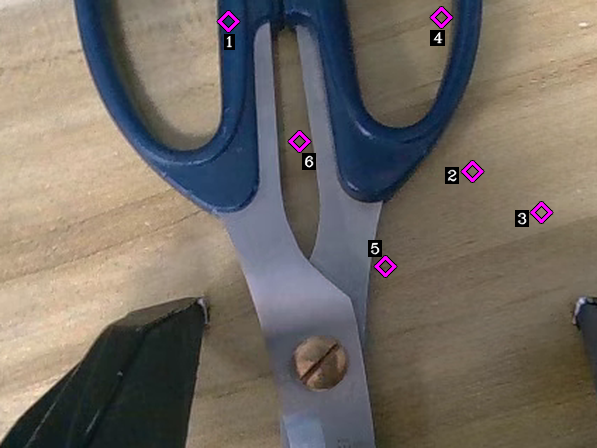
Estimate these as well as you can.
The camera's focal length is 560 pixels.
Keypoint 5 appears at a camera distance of 106 mm.
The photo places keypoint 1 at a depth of 108 mm.
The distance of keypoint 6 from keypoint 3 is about 49 mm.
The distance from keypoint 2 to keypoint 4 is 32 mm.
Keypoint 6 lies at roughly 111 mm from the camera.
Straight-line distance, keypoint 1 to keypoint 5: 55 mm.
